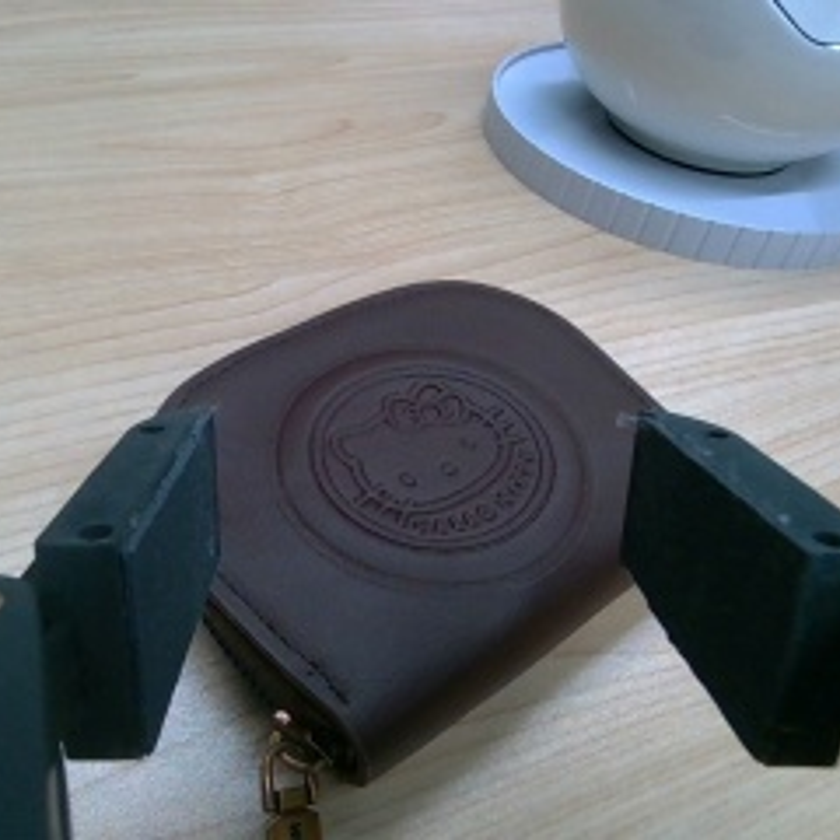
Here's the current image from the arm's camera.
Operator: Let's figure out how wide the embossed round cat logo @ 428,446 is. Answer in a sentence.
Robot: The real width of the embossed round cat logo @ 428,446 is roughly 4.6 cm.
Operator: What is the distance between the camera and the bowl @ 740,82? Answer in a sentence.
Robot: In camera coordinates, the bowl @ 740,82 has a depth of 23.4 cm.
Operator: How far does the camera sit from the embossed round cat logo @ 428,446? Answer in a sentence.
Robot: The distance from the camera to the embossed round cat logo @ 428,446 is 15.2 cm.
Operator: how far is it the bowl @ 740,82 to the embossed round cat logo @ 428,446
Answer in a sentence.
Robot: Going straight from the bowl @ 740,82 to the embossed round cat logo @ 428,446 covers 17.3 cm.
